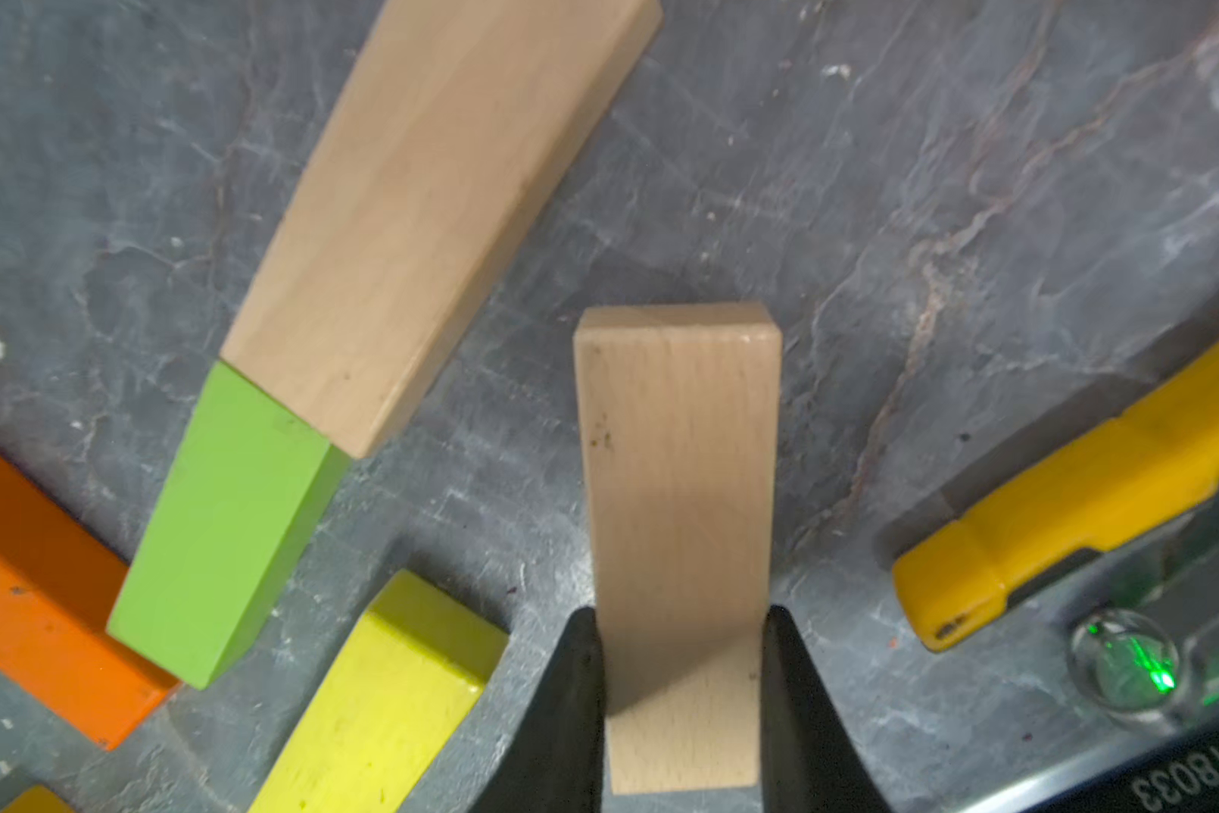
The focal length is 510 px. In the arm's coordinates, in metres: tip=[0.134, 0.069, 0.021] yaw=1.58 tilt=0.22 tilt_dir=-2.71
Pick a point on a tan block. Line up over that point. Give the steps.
Tan block: pixel (679, 510)
Where the gripper would land: (688, 649)
Error right in the image ≈ -0.001 m
Error up in the image ≈ 0.032 m
Image right, in the arm's axes = (cos(yaw), sin(yaw)) = (cos(1.58), sin(1.58)) = (-0.009, 1.000)
Image up, in the arm's axes = (-sin(yaw), cos(yaw)) = (-1.000, -0.009)
Move = error right × image right + error up × image up = -0.001 × (-0.009, 1.000) + 0.032 × (-1.000, -0.009) = (-0.032, -0.001) m
Goal = tip + move = (0.134, 0.069) + (-0.032, -0.001) = (0.102, 0.068) m
Distance to move = √((-0.032)² + (-0.001)²) = 0.032 m
Lined up to begin with (within 0.02 m)? 0.032 ≥ 0.02, so no
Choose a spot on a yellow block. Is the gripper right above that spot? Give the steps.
Yellow block: pixel (381, 705)
Where the gripper would land: (688, 649)
Error right in the image ≈ -0.067 m
Error up in the image ≈ -0.023 m
Image right, in the arm's axes = (cos(yaw), sin(yaw)) = (cos(1.58), sin(1.58)) = (-0.009, 1.000)
Image up, in the arm's axes = (-sin(yaw), cos(yaw)) = (-1.000, -0.009)
Move = error right × image right + error up × image up = -0.067 × (-0.009, 1.000) + (-0.023) × (-1.000, -0.009) = (0.024, -0.067) m
Goal = tip + move = (0.134, 0.069) + (0.024, -0.067) = (0.158, 0.002) m
Distance to move = √(0.024² + (-0.067)²) = 0.071 m
Lined up (within 0.02 m)? 0.071 ≥ 0.02, so no
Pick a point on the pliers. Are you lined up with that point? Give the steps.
Pliers: pixel (1151, 423)
Where the gripper would land: (688, 649)
Error right in the image ≈ 0.076 m
Error up in the image ≈ 0.042 m
Image right, in the arm's axes = (cos(yaw), sin(yaw)) = (cos(1.58), sin(1.58)) = (-0.009, 1.000)
Image up, in the arm's axes = (-sin(yaw), cos(yaw)) = (-1.000, -0.009)
Move = error right × image right + error up × image up = 0.076 × (-0.009, 1.000) + 0.042 × (-1.000, -0.009) = (-0.043, 0.076) m
Goal = tip + move = (0.134, 0.069) + (-0.043, 0.076) = (0.091, 0.145) m
Distance to move = √((-0.043)² + 0.076²) = 0.087 m
Lined up (within 0.02 m)? 0.087 ≥ 0.02, so no
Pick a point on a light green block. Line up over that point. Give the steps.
Light green block: pixel (222, 526)
Where the gripper would land: (688, 649)
Error right in the image ≈ -0.096 m
Error up in the image ≈ 0.016 m
Image right, in the arm's axes = (cos(yaw), sin(yaw)) = (cos(1.58), sin(1.58)) = (-0.009, 1.000)
Image up, in the arm's axes = (-sin(yaw), cos(yaw)) = (-1.000, -0.009)
Move = error right × image right + error up × image up = -0.096 × (-0.009, 1.000) + 0.016 × (-1.000, -0.009) = (-0.015, -0.096) m
Goal = tip + move = (0.134, 0.069) + (-0.015, -0.096) = (0.119, -0.027) m
Distance to move = √((-0.015)² + (-0.096)²) = 0.097 m
Lined up to begin with (within 0.02 m)? 0.097 ≥ 0.02, so no
